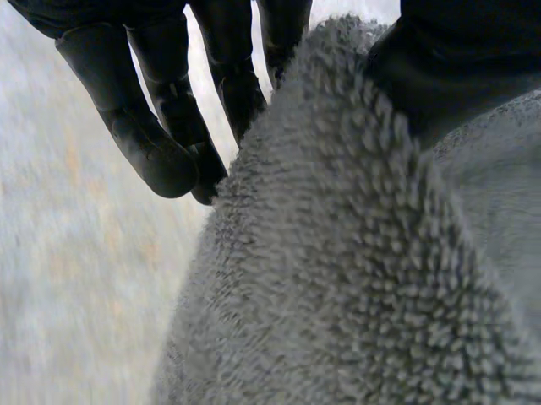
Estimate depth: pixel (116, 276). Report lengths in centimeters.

55.2 cm

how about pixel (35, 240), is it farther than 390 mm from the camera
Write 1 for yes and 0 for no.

1

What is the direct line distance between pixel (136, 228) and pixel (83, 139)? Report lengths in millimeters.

193 mm

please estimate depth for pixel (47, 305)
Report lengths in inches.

20.5 in

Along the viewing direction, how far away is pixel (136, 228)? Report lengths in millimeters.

578 mm

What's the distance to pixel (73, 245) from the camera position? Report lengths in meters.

0.551 m

